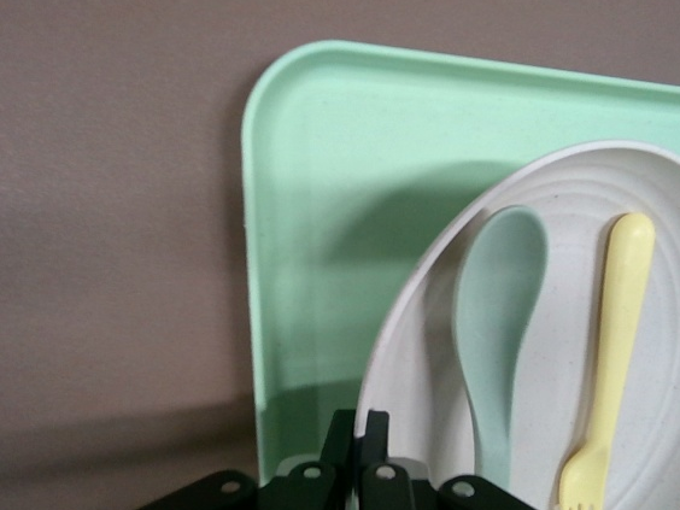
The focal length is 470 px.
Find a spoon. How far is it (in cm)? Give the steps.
Location: (499, 300)
Edges: (473, 434), (512, 207)
Span in pixels = √((512 - 473)² + (434 - 207)²) = 230 px
Physical span ≈ 8.0 cm
Distance = focal length · physical span / span in pixels = 470 · 8.0 / 230 = 16.3 cm
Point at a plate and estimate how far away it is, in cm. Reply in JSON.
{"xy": [675, 346], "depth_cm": 21.4}
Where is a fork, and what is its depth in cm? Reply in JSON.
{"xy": [608, 346], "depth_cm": 19.6}
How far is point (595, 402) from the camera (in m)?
0.202
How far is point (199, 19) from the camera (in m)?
0.151
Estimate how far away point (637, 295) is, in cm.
19.1
